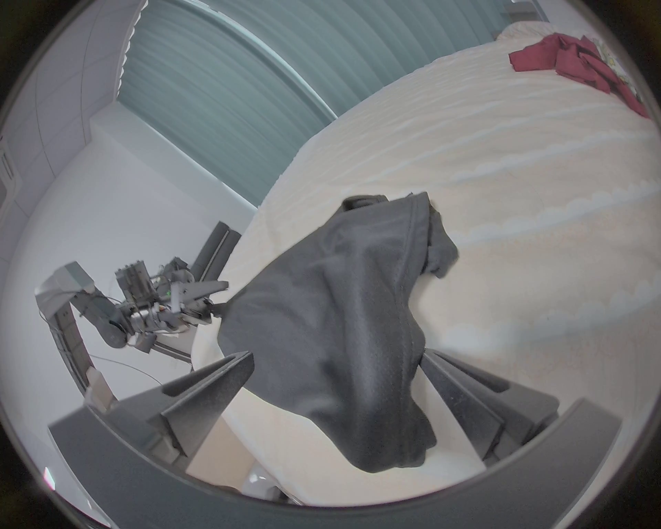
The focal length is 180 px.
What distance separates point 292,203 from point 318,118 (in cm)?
132.1

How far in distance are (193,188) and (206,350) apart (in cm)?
212.6

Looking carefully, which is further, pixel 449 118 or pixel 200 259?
pixel 200 259

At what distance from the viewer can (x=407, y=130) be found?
0.874ft

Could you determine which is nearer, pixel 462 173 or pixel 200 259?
pixel 462 173

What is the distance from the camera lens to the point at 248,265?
45.2cm

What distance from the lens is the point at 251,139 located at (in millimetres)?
1473

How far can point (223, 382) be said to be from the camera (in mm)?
63

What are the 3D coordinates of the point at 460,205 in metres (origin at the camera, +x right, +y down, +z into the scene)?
(0.116, -0.052, 0.133)

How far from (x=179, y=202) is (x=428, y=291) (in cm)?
255.3

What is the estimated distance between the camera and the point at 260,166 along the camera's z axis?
1.759 meters

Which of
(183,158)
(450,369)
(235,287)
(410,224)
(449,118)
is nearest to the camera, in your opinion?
(450,369)

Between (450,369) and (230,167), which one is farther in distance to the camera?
(230,167)

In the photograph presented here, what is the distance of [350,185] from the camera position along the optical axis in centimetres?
28.9

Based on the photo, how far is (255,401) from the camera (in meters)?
0.172

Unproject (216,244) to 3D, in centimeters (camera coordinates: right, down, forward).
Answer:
(-131.7, -23.5, 184.9)

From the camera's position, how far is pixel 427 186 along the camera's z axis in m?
0.170

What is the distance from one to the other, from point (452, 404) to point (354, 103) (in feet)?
5.533

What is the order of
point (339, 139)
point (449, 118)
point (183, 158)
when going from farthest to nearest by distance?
point (183, 158)
point (339, 139)
point (449, 118)

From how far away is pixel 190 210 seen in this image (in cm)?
177.9

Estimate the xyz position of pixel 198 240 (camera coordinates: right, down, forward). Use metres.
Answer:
(-1.555, -0.288, 1.806)

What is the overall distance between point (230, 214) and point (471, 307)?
95.20 inches

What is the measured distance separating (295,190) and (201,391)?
56.1 cm
